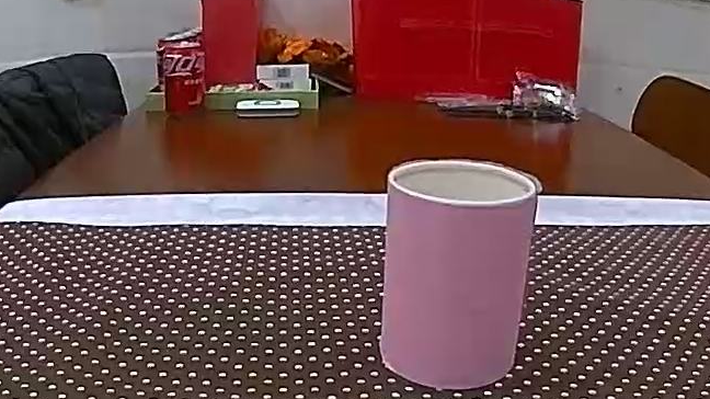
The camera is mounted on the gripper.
- the pink cup long side: 13.4 cm.
- the pink cup_width: 7.7 cm.
- distance between the red soda can at pixel column 179, row 55 and the pink cup at pixel column 458, row 218: 79.0 cm.
